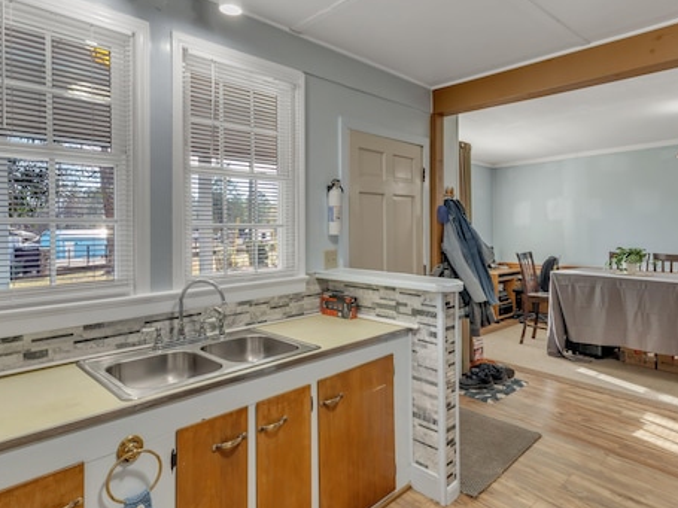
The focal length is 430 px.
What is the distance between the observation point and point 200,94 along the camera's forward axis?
2.09 meters

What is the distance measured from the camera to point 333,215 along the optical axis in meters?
2.67

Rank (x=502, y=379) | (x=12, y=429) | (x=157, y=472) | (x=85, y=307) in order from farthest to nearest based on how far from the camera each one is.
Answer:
(x=502, y=379) > (x=85, y=307) > (x=157, y=472) > (x=12, y=429)

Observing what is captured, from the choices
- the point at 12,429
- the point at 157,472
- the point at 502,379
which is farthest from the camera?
the point at 502,379

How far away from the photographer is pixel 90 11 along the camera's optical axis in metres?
1.71

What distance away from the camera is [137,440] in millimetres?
1273

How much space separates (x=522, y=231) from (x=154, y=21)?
21.4ft

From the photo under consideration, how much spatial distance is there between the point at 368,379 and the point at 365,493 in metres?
0.54

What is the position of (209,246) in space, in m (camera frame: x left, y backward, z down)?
(0.66, -2.16, -0.04)

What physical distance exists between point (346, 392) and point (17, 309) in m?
1.35

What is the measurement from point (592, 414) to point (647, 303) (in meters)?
1.43

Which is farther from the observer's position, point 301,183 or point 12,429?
point 301,183

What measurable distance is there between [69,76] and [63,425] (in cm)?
136

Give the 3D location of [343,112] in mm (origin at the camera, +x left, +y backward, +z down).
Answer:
(-28, -2760, -930)

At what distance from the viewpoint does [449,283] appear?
212 cm

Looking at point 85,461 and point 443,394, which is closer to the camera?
point 85,461

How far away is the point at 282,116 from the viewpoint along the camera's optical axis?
245cm

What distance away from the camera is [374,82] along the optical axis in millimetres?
2952

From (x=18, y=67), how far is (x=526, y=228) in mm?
6957

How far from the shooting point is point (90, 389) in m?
1.40

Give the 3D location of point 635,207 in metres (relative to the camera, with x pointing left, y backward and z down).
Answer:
(-4.02, -5.88, -0.64)

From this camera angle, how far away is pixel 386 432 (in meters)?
2.14

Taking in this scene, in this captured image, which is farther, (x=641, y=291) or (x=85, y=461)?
(x=641, y=291)
